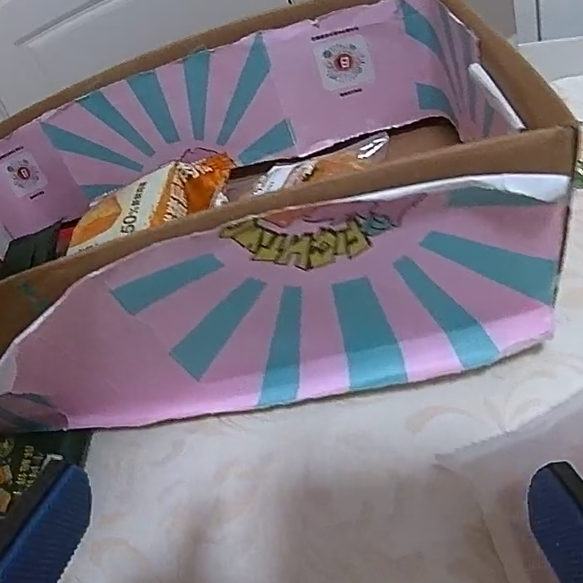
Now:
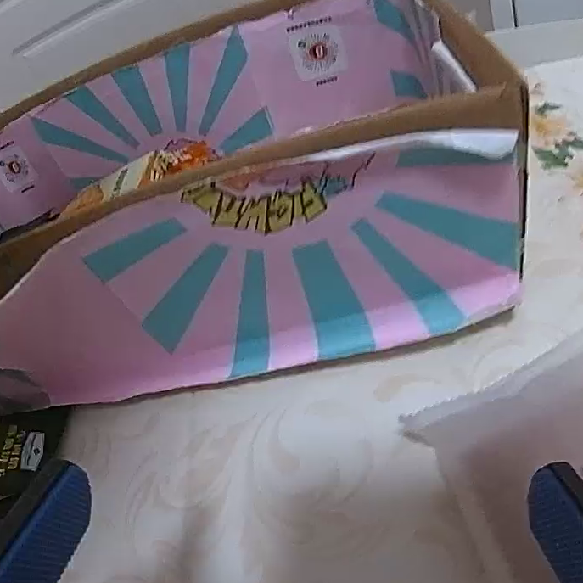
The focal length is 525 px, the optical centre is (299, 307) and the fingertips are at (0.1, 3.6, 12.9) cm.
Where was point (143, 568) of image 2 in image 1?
out of view
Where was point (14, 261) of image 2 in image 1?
[36, 289]
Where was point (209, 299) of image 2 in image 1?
[241, 331]
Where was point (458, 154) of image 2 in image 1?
[509, 196]
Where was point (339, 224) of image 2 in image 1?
[381, 261]
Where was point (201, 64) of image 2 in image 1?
[221, 72]
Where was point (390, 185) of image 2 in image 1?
[437, 224]
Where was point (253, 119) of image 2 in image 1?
[274, 130]
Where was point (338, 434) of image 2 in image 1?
[371, 467]
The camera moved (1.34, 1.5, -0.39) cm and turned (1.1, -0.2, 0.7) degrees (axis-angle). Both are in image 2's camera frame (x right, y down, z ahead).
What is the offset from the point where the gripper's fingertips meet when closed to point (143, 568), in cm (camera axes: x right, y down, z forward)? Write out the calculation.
Match in image 1: out of view, so can't triangulate
Depth ≈ 17.2 cm
Right of the camera ≈ -5.8 cm
Down from the camera ≈ 9.7 cm
From the fingertips = (right, down, depth) - fingertips = (-5.8, 9.7, 17.2) - (0.1, 3.6, 12.9) = (-5.9, 6.1, 4.3) cm
Is that point where the fingertips would close? no
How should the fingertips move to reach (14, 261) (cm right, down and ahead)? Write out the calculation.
Match in image 1: (36, 289)
Lens distortion: too large to triangulate
Depth ≈ 17.5 cm
Right of the camera ≈ -10.7 cm
Down from the camera ≈ -1.7 cm
From the fingertips = (right, down, depth) - fingertips = (-10.7, -1.7, 17.5) - (0.1, 3.6, 12.9) = (-10.8, -5.3, 4.6) cm
Is that point where the fingertips would close? no
